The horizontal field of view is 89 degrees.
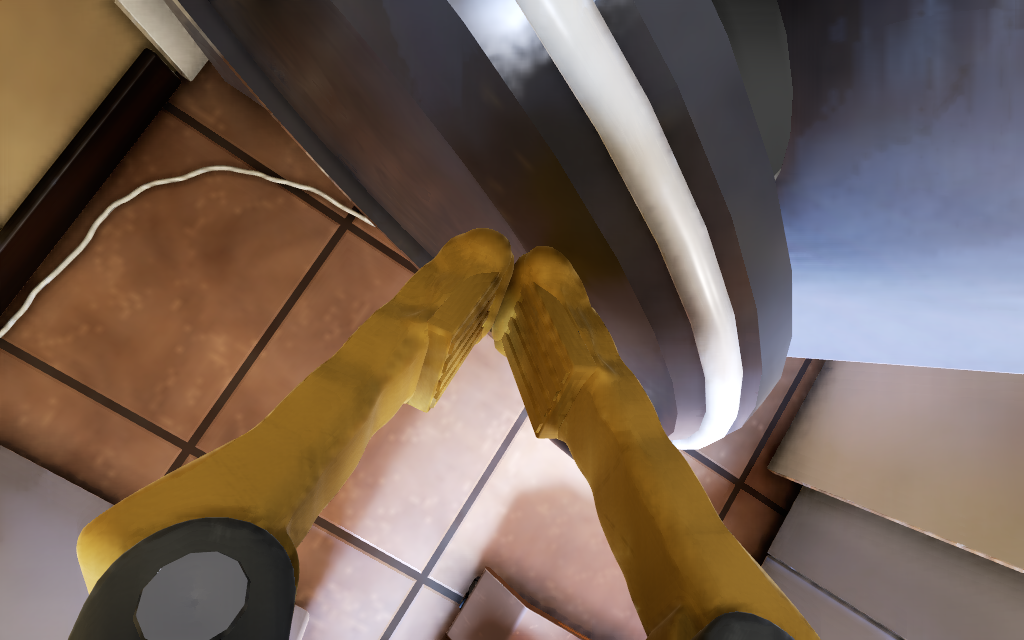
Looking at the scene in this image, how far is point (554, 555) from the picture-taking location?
719 mm

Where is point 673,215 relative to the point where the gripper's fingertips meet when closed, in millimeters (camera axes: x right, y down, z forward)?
(30, -9, -44)

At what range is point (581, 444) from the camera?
0.336 ft

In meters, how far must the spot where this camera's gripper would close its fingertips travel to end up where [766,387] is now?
0.081

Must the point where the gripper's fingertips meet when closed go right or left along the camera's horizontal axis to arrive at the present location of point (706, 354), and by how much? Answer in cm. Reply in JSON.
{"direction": "right", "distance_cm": 4.7}

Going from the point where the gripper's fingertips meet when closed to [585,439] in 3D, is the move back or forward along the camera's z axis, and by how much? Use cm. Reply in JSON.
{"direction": "back", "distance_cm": 3.4}

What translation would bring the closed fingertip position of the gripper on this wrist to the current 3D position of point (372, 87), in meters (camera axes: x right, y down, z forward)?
(-0.045, -0.070, 0.043)

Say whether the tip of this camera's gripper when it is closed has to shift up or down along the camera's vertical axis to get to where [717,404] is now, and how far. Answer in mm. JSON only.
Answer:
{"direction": "down", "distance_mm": 33}

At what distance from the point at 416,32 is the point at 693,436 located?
0.518 feet

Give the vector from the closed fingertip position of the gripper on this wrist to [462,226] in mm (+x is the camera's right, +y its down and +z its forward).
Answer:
(-20, -33, 100)

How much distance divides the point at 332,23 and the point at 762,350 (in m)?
0.154

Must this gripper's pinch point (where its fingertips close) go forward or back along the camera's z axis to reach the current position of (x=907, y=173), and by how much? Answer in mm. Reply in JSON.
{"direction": "forward", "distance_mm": 34}

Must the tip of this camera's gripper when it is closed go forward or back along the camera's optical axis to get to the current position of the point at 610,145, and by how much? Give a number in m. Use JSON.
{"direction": "back", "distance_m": 0.051}

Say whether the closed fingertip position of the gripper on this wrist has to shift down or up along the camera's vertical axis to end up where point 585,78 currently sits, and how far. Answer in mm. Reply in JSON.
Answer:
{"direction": "up", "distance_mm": 26}

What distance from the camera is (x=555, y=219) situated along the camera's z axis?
0.363 feet

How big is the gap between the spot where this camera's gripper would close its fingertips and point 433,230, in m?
0.176

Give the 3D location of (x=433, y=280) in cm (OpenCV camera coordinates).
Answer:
(-1.6, -0.8, 10.8)

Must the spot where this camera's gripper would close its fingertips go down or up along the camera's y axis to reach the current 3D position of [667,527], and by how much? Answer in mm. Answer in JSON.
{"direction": "down", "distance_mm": 41}

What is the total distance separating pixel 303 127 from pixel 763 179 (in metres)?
0.348

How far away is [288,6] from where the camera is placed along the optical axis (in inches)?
7.11
